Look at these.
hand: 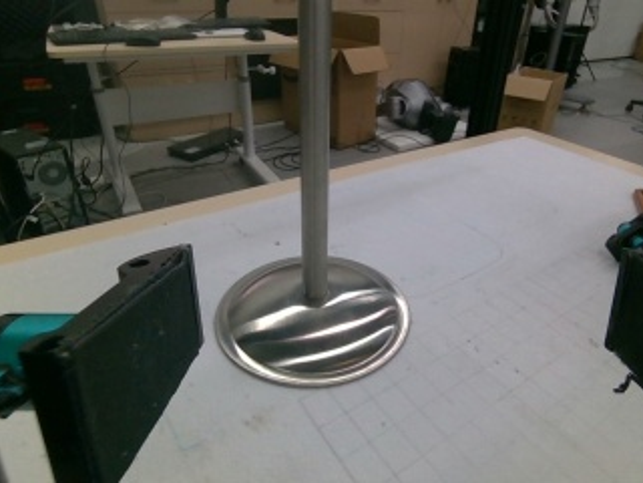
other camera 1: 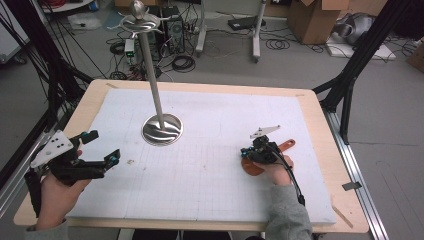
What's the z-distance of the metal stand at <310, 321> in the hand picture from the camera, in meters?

The metal stand at <310, 321> in the hand picture sits about 0.332 m away.

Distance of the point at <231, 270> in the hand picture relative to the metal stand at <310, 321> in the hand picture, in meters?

That's roughly 0.101 m.

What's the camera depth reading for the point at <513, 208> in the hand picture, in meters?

Close to 0.496 m.

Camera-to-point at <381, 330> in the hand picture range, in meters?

Roughly 0.323 m.

